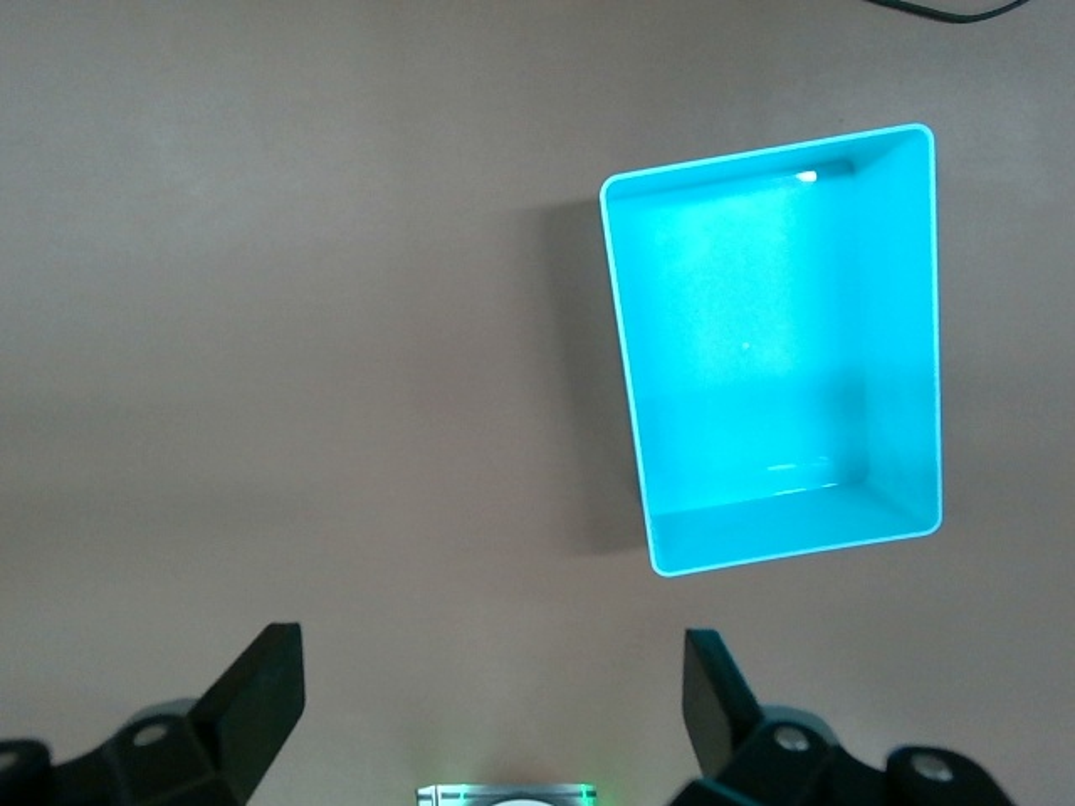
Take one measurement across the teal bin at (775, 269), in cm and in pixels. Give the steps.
Actual span ≈ 24.9 cm
Edges: (626, 373), (938, 329)
Span in pixels = √((938 - 626)² + (373 - 329)²) = 315 px
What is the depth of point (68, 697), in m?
0.67
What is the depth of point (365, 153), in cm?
55.7
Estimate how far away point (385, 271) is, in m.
0.58
